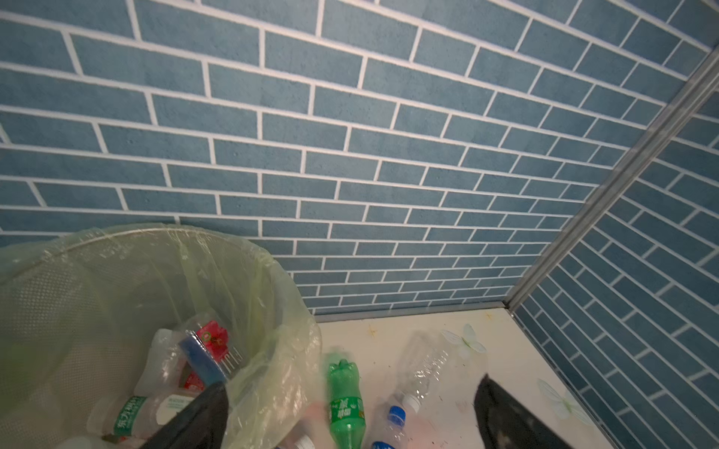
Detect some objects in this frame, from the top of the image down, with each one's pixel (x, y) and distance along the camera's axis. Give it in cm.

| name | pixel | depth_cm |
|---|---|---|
| trash bin | [81, 313] | 30.0 |
| clear plastic bottle | [422, 362] | 58.8 |
| clear plastic bottle | [165, 362] | 37.6 |
| green plastic bottle | [346, 415] | 41.9 |
| clear plastic bottle | [140, 417] | 31.4 |

